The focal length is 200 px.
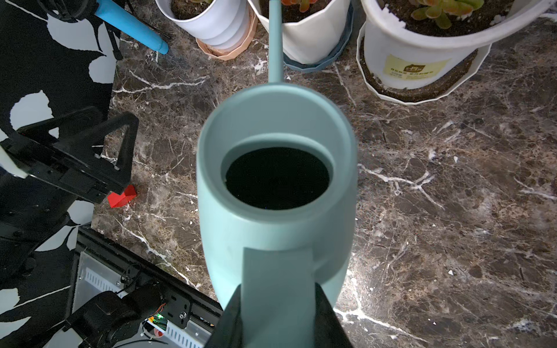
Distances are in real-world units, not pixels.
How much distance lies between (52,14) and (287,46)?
1.160 ft

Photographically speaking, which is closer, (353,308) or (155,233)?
(353,308)

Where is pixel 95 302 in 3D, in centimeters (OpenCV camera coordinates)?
(-32.9, 20.9, 35.5)

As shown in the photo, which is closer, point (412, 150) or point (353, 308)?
point (412, 150)

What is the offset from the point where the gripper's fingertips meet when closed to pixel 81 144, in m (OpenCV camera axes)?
(-0.191, -0.082, 0.096)

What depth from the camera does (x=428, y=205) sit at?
0.973ft

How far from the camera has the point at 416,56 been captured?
20.6 cm

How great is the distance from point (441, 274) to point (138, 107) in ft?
2.241

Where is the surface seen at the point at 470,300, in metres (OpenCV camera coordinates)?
(0.284, 0.165, 0.284)

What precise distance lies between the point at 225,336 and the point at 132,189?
539mm

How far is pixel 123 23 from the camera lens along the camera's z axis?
0.352m

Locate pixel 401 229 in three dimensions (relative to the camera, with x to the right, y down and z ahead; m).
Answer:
(0.198, 0.074, 0.309)

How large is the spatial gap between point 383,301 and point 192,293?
0.387m

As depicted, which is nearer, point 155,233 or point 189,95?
point 189,95

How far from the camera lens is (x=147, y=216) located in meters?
0.478

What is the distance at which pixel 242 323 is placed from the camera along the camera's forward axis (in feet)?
0.223

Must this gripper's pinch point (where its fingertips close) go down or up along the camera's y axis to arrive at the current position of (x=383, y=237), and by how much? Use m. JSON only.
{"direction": "down", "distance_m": 0.038}

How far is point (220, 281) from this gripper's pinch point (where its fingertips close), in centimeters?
2.8

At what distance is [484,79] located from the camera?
0.273m

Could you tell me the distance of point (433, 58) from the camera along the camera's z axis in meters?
0.204

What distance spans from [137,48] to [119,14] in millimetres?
145

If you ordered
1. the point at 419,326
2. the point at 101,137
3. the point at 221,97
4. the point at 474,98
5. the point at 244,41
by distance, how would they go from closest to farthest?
the point at 101,137 → the point at 474,98 → the point at 419,326 → the point at 244,41 → the point at 221,97

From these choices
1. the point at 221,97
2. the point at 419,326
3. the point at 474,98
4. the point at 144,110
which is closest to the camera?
the point at 474,98

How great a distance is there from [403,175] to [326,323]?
0.306m

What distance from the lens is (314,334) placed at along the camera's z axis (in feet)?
0.215

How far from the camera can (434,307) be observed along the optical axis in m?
0.298

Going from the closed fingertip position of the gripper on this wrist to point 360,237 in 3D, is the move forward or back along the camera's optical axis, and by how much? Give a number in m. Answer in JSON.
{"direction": "forward", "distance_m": 0.232}
